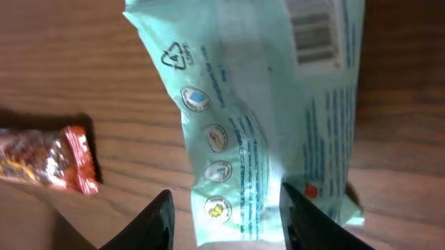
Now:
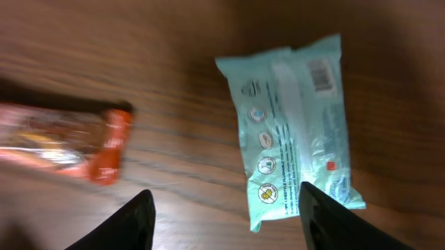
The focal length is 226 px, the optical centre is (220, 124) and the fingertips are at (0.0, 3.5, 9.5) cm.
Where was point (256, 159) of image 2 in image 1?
[203, 164]
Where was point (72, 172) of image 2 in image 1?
[59, 186]
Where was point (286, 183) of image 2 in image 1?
[244, 198]
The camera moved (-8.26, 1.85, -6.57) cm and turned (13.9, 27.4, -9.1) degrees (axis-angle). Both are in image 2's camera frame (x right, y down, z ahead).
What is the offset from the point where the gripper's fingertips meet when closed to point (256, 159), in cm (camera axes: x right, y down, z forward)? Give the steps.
In image 1: (203, 164)
Lens distortion: small
Without the rotation = (203, 164) rotated by (-13.9, -27.4, 9.1) degrees = (59, 225)
Shift in x = 59 - 256 = -197 px
Pixels from centre = 59 - 220 = -161 px
Depth = (focal length · move right - pixels from centre · move ahead) / shift = (226 · (-8.26) - (-161) · (-6.57)) / (-197) = (-1866.76 - 1057.77) / (-197) = -2924.53 / (-197) = 14.8 cm
Right of the camera = (x - centre x) · depth / focal length = (256 - 220) · 14.8 / 226 = 2.4 cm
Down from the camera = (y - centre y) · depth / focal length = (159 - 124) · 14.8 / 226 = 2.3 cm
From the fingertips = (right, down, depth) - fingertips = (2.4, 2.3, 14.8) - (0.0, 3.5, 9.5) = (2.4, -1.2, 5.3) cm
Between the fingers? no
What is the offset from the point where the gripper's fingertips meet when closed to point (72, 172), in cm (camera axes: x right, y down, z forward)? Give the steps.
In image 1: (59, 186)
Lens distortion: small
Without the rotation = (59, 186) rotated by (-13.9, -27.4, 9.1) degrees = (-312, 270)
Shift in x = -312 - 72 = -384 px
Pixels from centre = -312 - 220 = -532 px
Depth = (focal length · move right - pixels from centre · move ahead) / shift = (226 · (-8.26) - (-532) · (-6.57)) / (-384) = (-1866.76 - 3495.24) / (-384) = -5362 / (-384) = 14.0 cm
Right of the camera = (x - centre x) · depth / focal length = (72 - 220) · 14.0 / 226 = -9.2 cm
Down from the camera = (y - centre y) · depth / focal length = (172 - 124) · 14.0 / 226 = 3.0 cm
From the fingertips = (right, down, depth) - fingertips = (-9.2, 3.0, 14.0) - (0.0, 3.5, 9.5) = (-9.2, -0.5, 4.5) cm
Between the fingers? no
